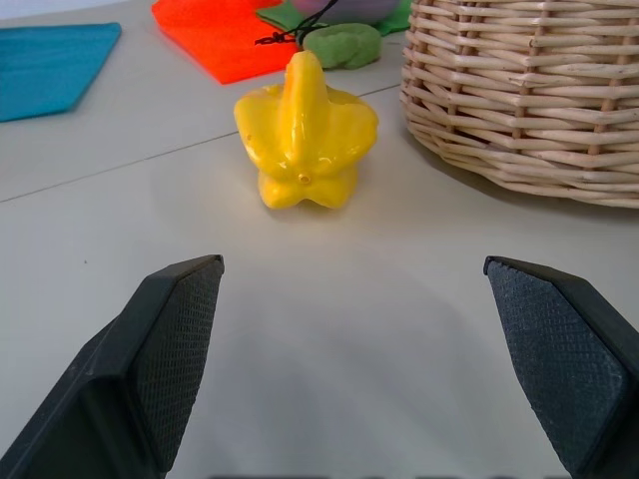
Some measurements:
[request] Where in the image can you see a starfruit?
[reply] (304, 140)
